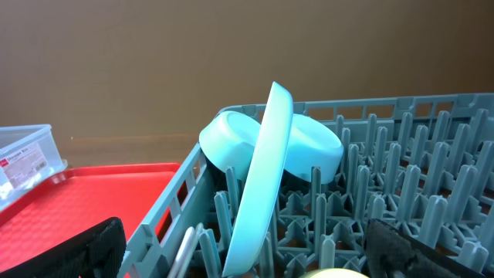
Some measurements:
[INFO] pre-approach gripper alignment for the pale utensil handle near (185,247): Left 64 millimeters / down 147 millimeters
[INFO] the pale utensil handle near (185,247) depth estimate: 268 millimeters
